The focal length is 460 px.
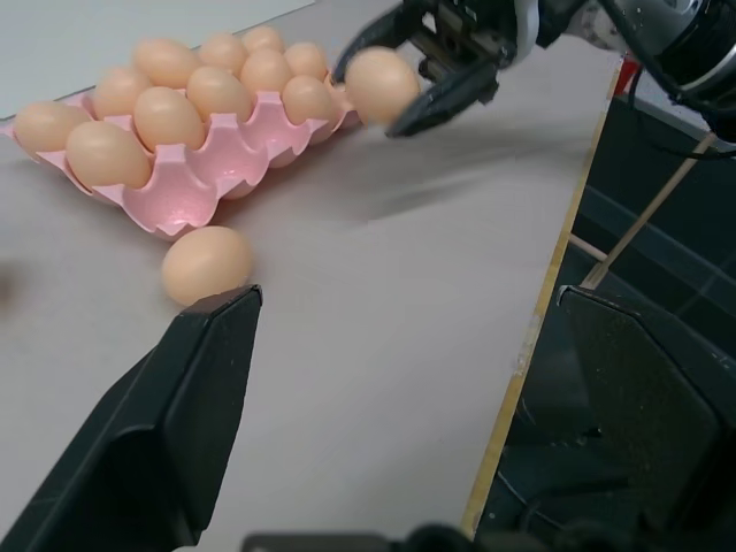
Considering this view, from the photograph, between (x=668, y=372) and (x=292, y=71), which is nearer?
(x=668, y=372)

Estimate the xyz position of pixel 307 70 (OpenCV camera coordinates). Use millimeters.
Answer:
(-48, -164, 355)

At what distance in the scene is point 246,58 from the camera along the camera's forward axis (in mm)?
346

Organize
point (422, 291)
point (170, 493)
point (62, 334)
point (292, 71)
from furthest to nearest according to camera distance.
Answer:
point (292, 71)
point (422, 291)
point (62, 334)
point (170, 493)

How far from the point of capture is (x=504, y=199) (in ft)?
1.129

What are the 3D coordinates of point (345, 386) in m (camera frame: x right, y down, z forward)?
(-0.011, 0.052, 0.217)

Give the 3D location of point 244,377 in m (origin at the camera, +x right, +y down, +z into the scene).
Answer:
(-0.024, 0.020, 0.089)

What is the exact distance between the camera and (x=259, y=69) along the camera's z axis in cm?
32.3

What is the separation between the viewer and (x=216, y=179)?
0.267m

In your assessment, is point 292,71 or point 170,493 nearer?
point 170,493

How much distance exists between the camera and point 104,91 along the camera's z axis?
0.913 ft

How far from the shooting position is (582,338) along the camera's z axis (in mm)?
96

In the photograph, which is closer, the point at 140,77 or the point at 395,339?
the point at 395,339

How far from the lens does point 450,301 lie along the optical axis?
0.266m

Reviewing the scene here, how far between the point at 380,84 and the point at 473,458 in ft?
0.641

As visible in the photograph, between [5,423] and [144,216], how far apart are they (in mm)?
117

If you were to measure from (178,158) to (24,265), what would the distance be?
97 millimetres

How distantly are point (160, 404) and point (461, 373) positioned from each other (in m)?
0.193

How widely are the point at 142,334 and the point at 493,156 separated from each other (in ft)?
0.984

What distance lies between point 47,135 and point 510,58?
26.9cm

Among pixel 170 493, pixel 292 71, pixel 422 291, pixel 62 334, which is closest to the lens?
pixel 170 493

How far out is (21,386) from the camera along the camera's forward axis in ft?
0.622

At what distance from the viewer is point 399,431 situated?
8.14 inches
